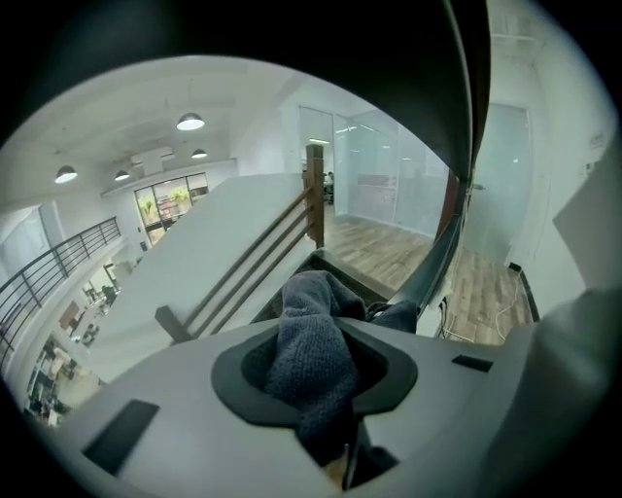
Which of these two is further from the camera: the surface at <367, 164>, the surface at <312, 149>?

the surface at <367, 164>

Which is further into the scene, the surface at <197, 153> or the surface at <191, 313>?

the surface at <197, 153>

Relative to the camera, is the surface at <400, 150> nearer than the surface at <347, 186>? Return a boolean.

true

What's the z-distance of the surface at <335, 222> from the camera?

10.2 feet

